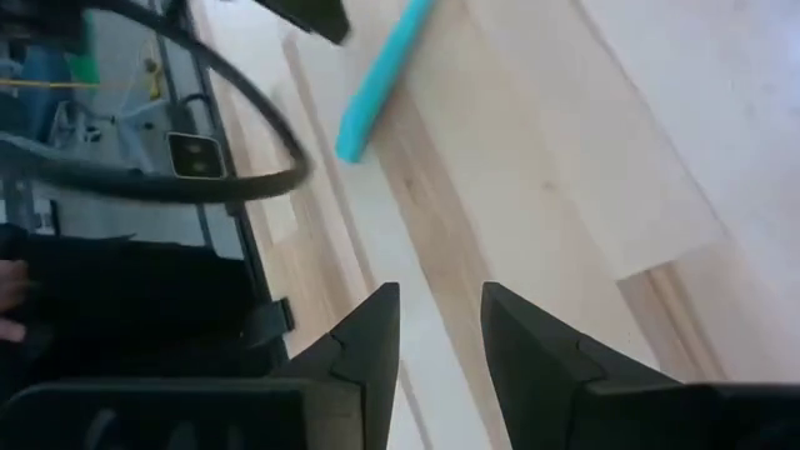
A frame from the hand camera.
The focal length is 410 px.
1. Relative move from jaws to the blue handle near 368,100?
3.1cm to the left, 4.2cm up, 15.5cm forward
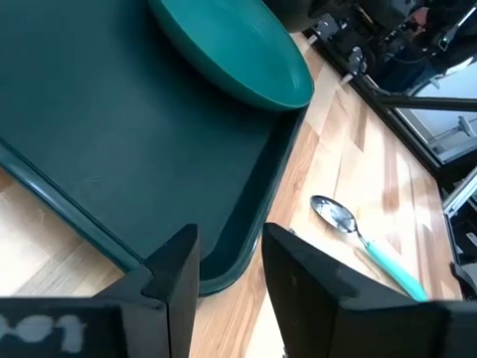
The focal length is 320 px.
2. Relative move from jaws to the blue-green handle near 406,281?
22.8cm to the right, 18.4cm down, 21.9cm forward
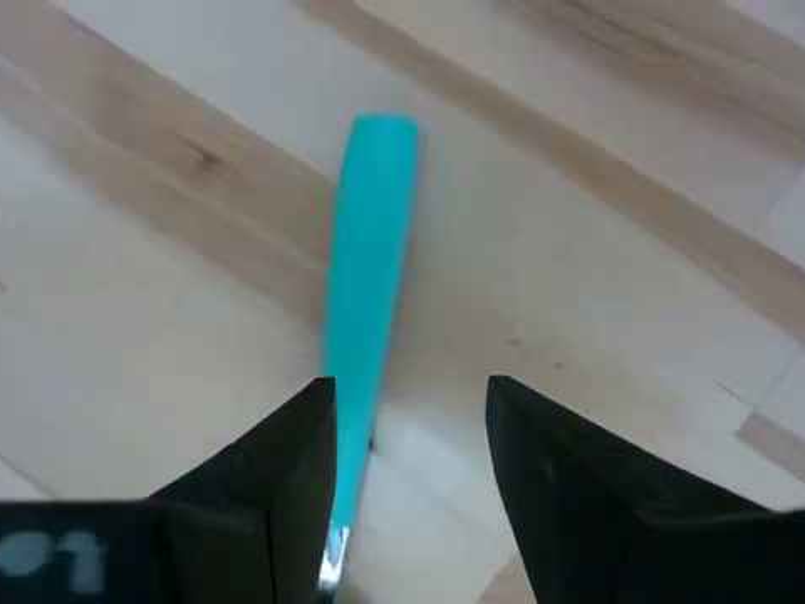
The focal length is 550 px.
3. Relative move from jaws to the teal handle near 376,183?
0.8cm to the left, 3.7cm up, 4.9cm forward
